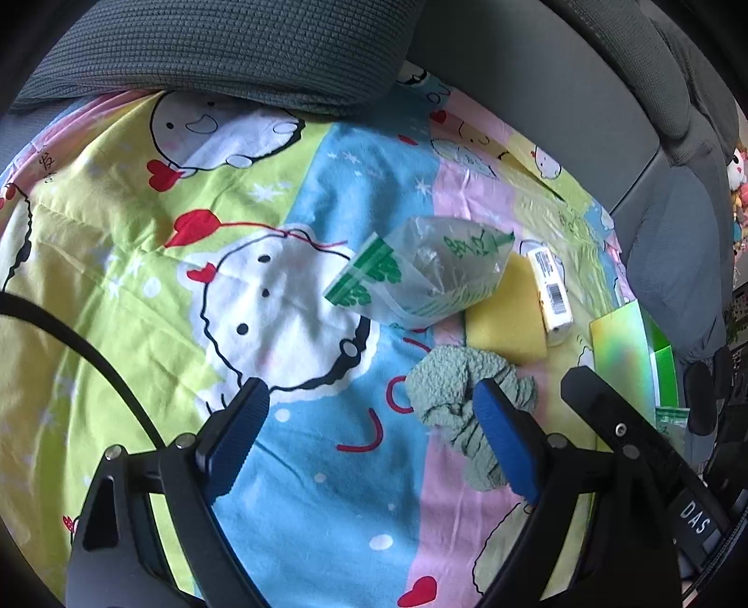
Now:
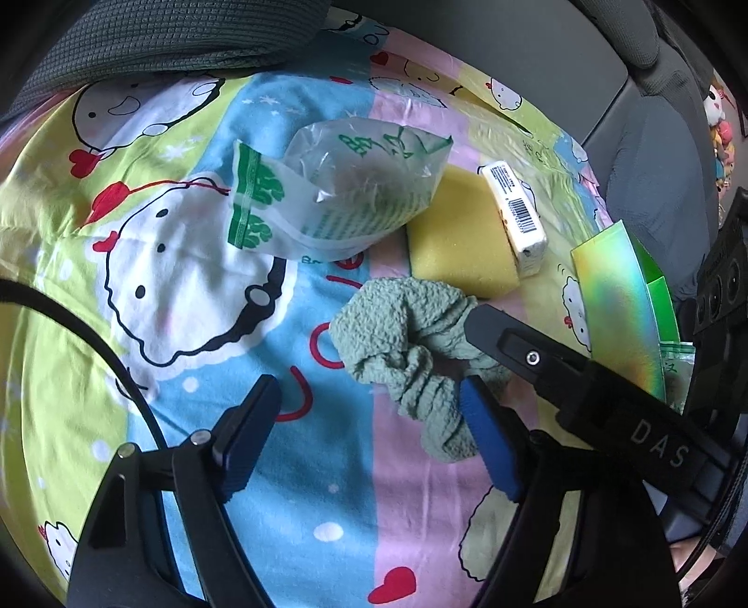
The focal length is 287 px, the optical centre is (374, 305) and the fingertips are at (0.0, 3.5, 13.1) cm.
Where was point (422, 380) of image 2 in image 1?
[474, 425]
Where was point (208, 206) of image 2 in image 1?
[304, 259]
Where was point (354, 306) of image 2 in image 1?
[427, 365]
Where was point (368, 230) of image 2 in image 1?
[449, 311]
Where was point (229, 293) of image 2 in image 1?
[326, 343]
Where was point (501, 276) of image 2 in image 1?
[534, 349]
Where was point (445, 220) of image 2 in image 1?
[498, 301]
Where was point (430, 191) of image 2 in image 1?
[496, 283]
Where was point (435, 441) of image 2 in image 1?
[480, 471]
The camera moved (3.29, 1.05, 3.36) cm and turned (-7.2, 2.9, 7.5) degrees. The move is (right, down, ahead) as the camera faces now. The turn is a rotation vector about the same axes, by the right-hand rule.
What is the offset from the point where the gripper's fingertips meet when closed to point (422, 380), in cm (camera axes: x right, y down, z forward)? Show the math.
Match in image 1: (474, 425)
Lens distortion: too large to triangulate
Estimated depth: about 11.3 cm
Right of the camera = (x - centre x) * depth / focal length = (422 - 374) * 11.3 / 287 = 1.9 cm
Down from the camera = (y - centre y) * depth / focal length = (380 - 305) * 11.3 / 287 = 3.0 cm
From the fingertips = (right, down, depth) - fingertips = (1.9, 3.0, 11.3) - (0.0, 3.5, 13.1) = (1.9, -0.5, -1.8) cm
Would the fingertips close on that exact spot? yes
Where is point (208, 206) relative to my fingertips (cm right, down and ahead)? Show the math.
Match in image 1: (304, 259)
Lens distortion: too large to triangulate
Estimated depth: about 12.6 cm
Right of the camera: about -8.7 cm
Down from the camera: about -5.2 cm
From the fingertips = (right, down, depth) - fingertips = (-8.7, -5.2, 12.6) - (0.0, 3.5, 13.1) = (-8.7, -8.7, -0.5) cm
Would the fingertips close on that exact spot? no
